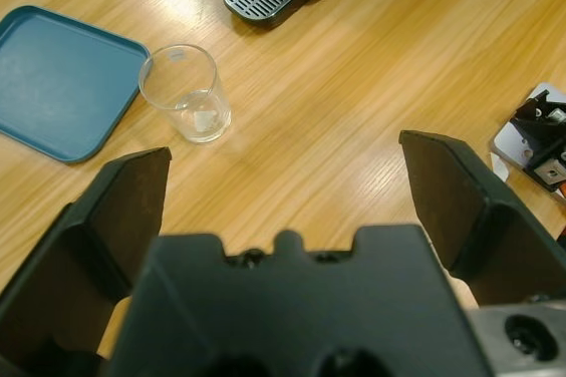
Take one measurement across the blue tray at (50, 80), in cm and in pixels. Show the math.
True span ≈ 17.3 cm
Edges: (18, 140), (77, 21)
Span in pixels = √((77 − 18)² + (140 − 21)²) = 133 px
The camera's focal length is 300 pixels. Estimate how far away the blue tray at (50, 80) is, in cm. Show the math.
Distance from the camera = focal length × true span ÷ span in pixels = 300 × 17.3 ÷ 133 = 39.0 cm
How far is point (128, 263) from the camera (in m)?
0.087
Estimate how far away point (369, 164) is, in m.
0.329
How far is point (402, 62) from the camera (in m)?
0.366
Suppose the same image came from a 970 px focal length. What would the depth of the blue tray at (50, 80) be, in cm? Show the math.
Distance from the camera = focal length × true span ÷ span in pixels = 970 × 17.3 ÷ 133 = 126.2 cm
